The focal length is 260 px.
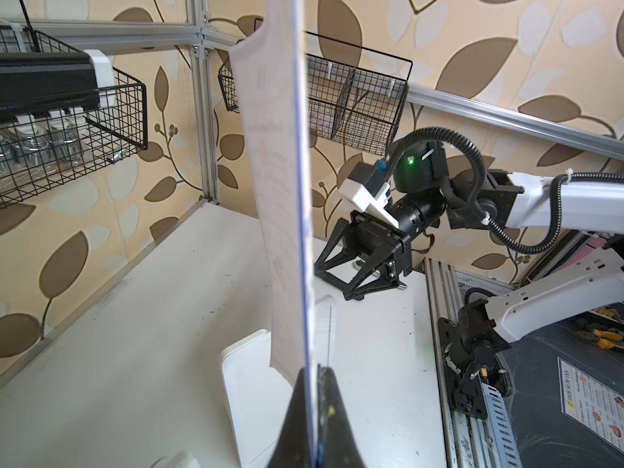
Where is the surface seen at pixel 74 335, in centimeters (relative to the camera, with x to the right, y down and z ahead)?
(-42.7, 17.2, 47.6)

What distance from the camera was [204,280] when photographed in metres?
0.61

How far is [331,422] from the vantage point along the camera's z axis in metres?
0.07

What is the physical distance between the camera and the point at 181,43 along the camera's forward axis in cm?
58.2

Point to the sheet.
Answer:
(284, 202)

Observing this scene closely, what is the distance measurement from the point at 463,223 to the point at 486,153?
38.0 cm

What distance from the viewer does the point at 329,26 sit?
55.7 centimetres

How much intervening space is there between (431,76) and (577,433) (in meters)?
0.73

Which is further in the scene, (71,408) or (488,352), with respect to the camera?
(488,352)

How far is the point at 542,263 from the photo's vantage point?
71.7cm

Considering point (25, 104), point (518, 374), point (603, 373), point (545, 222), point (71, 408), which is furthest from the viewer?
point (603, 373)

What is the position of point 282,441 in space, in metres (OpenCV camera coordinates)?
(-0.007, 0.047, 0.063)

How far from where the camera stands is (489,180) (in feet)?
1.14

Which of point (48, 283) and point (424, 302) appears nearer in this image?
point (48, 283)

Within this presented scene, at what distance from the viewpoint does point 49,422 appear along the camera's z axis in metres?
0.39

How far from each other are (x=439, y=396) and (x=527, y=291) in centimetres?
25.1

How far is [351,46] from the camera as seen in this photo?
0.56 metres

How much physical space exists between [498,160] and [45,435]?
0.96m
